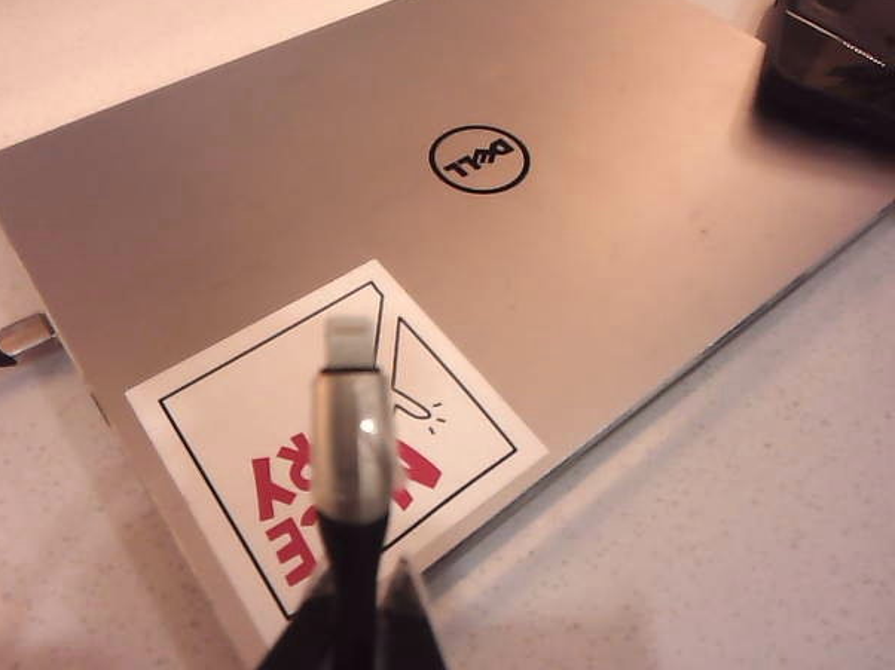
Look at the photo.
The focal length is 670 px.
### Measure how far the wide silver-grey closed laptop at 598,269 is from the gripper's fingertips. Answer in a sentence.
That's about 16.6 cm.

